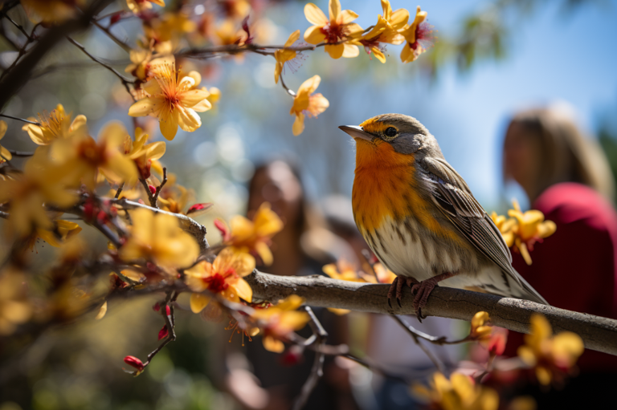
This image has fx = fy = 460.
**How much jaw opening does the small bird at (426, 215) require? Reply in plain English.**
To fit around the small bird at (426, 215), the fingers should spread 5.4 cm.

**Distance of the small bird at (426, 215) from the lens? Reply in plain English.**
The small bird at (426, 215) appears at a camera distance of 21.4 cm.

